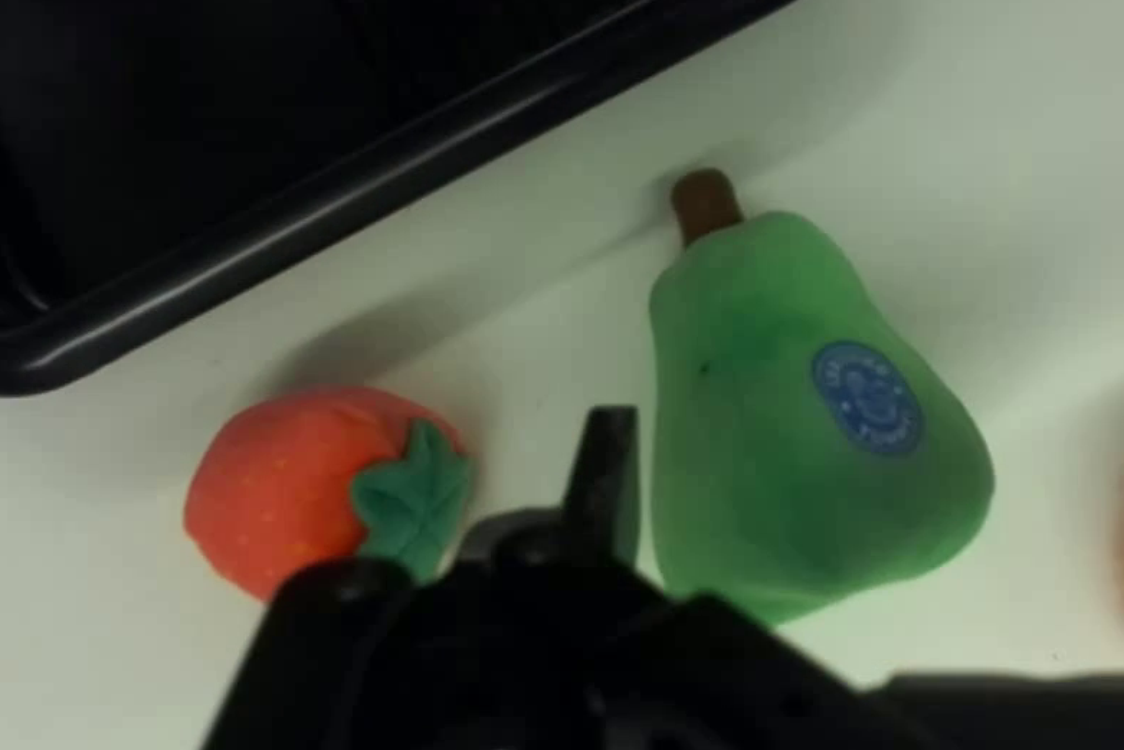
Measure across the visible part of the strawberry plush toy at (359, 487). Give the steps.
Physical span ≈ 5.6 cm
Endpoints: (185, 506), (470, 475)
Span in the image = √((470 - 185)² + (506 - 475)²) = 287 px
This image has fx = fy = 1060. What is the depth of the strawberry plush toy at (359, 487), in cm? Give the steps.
Distance from the camera = focal length · physical span / span in the image = 1060 · 5.6 / 287 = 20.7 cm
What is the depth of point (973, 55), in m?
0.237
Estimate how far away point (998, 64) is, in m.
0.237
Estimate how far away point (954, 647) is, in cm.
23.8
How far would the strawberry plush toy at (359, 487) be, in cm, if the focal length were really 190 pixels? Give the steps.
Distance from the camera = focal length · physical span / span in the image = 190 · 5.6 / 287 = 3.7 cm
